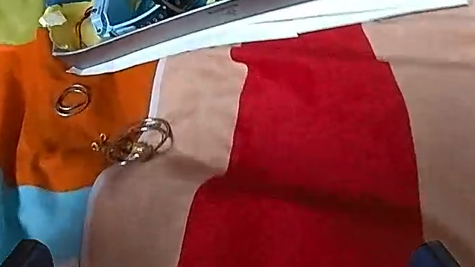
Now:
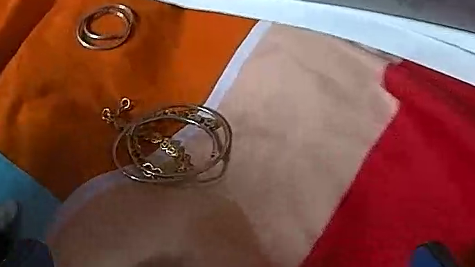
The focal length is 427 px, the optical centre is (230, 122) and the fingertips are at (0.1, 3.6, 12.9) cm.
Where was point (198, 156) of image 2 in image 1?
[155, 142]
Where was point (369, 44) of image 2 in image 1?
[221, 43]
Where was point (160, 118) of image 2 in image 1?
[126, 135]
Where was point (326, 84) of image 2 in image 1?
[207, 74]
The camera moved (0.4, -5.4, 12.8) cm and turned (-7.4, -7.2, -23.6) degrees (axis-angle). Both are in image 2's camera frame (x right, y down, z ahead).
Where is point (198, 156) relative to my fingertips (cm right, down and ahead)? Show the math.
In image 1: (155, 142)
Lens distortion: small
Without the rotation = (155, 142) rotated by (7.4, 7.2, 23.6) degrees = (217, 68)
Shift in y = 68 - 156 = -88 px
Pixels from centre = 68 - 122 = -54 px
Depth = (focal length * move down - pixels from centre * move ahead) / shift = (427 * (-5.4) - (-54) * 12.8) / (-88) = (-2305.8 - (-691.2)) / (-88) = -1614.6 / (-88) = 18.3 cm
Right of the camera = (x - centre x) * depth / focal length = (198 - 230) * 18.3 / 427 = -1.4 cm
Down from the camera = (y - centre y) * depth / focal length = (156 - 122) * 18.3 / 427 = 1.5 cm
From the fingertips = (right, down, depth) - fingertips = (-1.4, 1.5, 18.3) - (0.1, 3.6, 12.9) = (-1.5, -2.1, 5.4) cm
Between the fingers? no
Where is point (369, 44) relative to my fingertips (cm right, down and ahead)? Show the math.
In image 1: (221, 43)
Lens distortion: too large to triangulate
Depth by eye ~ 17.5 cm
Right of the camera ~ 6.0 cm
Down from the camera ~ -3.4 cm
From the fingertips = (right, down, depth) - fingertips = (6.0, -3.4, 17.5) - (0.1, 3.6, 12.9) = (5.9, -7.0, 4.6) cm
Between the fingers? no
